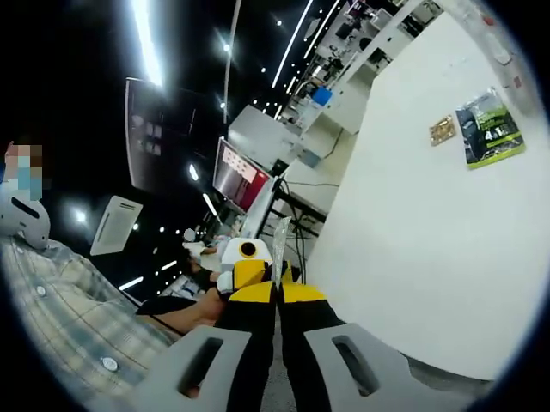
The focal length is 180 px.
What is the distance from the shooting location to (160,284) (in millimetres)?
4565

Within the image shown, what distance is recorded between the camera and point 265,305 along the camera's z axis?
3.04 inches

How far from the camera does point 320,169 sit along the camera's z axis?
3.76 metres

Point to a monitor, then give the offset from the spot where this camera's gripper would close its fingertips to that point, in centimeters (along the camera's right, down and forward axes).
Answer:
[245, 176], offset (-12.5, -15.2, 52.8)

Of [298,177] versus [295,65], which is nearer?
[298,177]

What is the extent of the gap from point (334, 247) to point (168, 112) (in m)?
0.66

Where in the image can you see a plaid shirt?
[60,318]

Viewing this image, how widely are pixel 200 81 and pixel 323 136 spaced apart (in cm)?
267.3

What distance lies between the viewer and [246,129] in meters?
4.54

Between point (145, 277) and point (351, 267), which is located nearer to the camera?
point (351, 267)

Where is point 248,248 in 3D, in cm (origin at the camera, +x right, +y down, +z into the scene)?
(-4.1, 6.7, 25.9)

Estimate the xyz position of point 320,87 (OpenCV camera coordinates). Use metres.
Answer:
(0.744, -1.965, 2.597)

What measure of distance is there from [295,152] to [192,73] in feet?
9.80

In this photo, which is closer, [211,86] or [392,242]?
[392,242]

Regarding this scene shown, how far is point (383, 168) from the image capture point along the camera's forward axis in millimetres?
371

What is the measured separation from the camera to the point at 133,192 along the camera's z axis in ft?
7.41

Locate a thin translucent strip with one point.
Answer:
(280, 239)

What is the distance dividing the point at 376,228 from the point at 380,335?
0.19m

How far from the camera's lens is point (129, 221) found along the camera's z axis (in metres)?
2.14

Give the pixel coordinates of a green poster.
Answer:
[490,129]

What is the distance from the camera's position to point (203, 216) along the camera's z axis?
505.8cm
